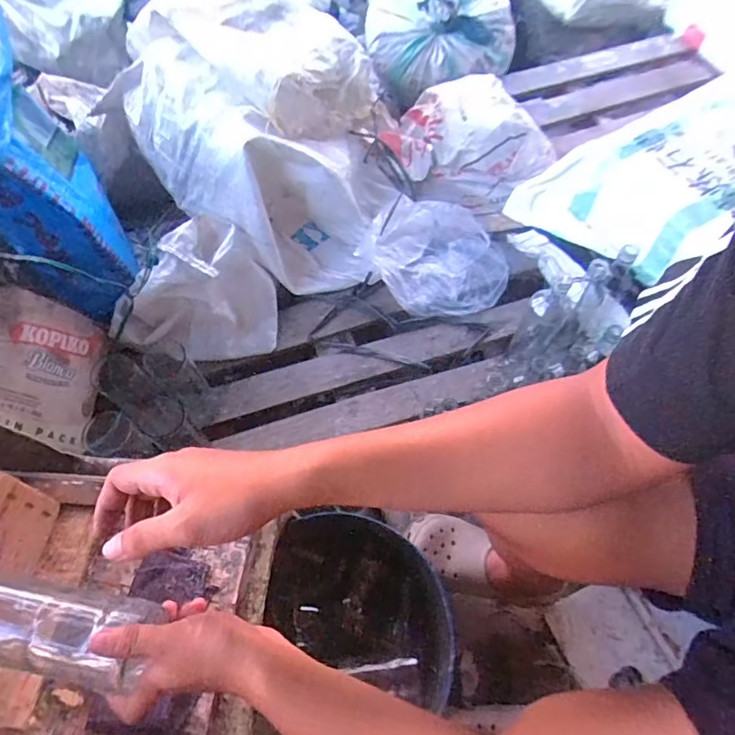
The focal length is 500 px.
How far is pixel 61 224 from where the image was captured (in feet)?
2.793

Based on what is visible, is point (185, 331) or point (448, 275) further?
point (448, 275)

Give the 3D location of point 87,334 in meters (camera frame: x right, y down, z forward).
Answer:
(-0.530, -0.062, 0.949)

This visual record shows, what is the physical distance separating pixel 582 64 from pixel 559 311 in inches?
37.64

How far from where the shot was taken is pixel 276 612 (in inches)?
26.99

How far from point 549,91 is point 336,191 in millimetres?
773

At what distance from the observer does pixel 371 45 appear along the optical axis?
1407 millimetres

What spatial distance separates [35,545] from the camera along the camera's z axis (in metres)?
0.547

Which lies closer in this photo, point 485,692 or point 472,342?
point 485,692

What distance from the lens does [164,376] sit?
2.901 ft

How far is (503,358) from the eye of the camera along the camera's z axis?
105.3cm

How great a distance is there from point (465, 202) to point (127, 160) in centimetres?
83.6

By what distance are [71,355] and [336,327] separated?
20.09 inches

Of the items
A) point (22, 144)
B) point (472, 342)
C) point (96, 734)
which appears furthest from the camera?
point (472, 342)

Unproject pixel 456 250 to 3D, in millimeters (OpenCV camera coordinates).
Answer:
(206, -269, 1156)

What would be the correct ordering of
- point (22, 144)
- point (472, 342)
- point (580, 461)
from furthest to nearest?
point (472, 342) > point (22, 144) > point (580, 461)

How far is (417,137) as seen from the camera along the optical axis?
125.7cm

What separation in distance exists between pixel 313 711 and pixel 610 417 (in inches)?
11.82

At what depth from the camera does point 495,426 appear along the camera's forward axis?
371 mm

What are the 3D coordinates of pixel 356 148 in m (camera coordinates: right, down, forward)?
(-0.026, -0.524, 1.199)

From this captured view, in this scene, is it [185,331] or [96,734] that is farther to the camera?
[185,331]

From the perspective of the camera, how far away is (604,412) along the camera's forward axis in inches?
14.49

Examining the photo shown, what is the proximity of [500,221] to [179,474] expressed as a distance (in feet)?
3.399
